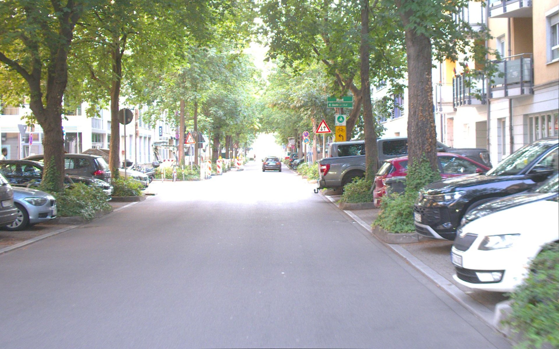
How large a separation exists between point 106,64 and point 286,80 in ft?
80.6

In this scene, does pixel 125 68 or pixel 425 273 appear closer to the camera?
pixel 425 273

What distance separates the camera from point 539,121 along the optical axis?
112 feet

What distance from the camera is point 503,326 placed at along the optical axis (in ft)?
28.8

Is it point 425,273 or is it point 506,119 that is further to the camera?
point 506,119

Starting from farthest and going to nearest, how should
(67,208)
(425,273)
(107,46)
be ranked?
(107,46) → (67,208) → (425,273)

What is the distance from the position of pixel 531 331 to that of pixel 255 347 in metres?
2.18

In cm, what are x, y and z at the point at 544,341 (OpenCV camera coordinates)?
(194, 123, 725)

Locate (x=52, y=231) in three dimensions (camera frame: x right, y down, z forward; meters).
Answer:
(-4.81, 1.29, 21.36)

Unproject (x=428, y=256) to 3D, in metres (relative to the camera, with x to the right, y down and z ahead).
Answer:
(2.26, 1.28, 15.01)

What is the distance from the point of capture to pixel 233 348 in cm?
797

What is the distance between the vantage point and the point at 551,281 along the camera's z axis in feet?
24.6

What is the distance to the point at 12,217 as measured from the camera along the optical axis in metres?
19.5

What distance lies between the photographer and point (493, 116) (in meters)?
40.4

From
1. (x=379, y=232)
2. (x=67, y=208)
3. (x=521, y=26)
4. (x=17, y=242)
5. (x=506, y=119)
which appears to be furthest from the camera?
(x=506, y=119)

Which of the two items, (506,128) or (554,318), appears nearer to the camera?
(554,318)

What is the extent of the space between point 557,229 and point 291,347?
3115 millimetres

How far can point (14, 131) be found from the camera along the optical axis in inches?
2401

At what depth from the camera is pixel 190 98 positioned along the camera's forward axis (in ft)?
199

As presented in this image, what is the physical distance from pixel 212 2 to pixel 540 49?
15397mm

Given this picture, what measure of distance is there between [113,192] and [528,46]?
15904mm

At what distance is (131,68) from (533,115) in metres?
14.1

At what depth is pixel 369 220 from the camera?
2388 cm
